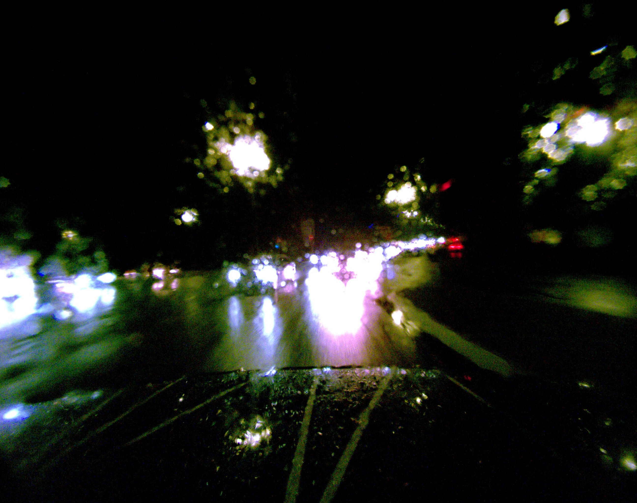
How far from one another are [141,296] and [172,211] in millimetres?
55295

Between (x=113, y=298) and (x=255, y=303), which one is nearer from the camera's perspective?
(x=255, y=303)

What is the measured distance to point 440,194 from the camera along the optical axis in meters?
6.53

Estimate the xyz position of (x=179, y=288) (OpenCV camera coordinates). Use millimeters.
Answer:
(-7840, 1932, 12535)

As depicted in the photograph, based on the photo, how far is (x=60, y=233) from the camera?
5172cm

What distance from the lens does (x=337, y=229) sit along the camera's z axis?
63916 millimetres

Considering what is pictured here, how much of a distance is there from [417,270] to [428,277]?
173 inches

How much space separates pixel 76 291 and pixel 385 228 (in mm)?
28063

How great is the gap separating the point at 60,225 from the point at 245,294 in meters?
77.4

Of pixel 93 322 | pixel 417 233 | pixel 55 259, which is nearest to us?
pixel 93 322

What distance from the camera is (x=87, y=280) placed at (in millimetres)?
15447

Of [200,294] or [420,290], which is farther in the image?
[200,294]

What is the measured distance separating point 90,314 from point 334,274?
37.2 feet

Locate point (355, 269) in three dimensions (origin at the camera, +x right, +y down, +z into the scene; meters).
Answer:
(2.29, 1.00, 14.41)

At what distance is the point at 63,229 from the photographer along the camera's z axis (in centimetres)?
5108

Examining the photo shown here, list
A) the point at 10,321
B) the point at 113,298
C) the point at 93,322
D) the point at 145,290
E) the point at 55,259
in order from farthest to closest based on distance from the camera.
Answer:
the point at 55,259, the point at 145,290, the point at 113,298, the point at 10,321, the point at 93,322

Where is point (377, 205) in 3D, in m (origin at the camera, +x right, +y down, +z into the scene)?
(7.03, -5.86, 27.16)

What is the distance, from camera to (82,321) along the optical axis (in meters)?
6.17

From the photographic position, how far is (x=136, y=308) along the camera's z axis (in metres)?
7.62

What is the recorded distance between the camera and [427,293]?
7116 mm

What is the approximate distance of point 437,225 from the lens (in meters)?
6.83

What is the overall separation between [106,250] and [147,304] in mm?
54776

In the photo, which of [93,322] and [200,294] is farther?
[200,294]
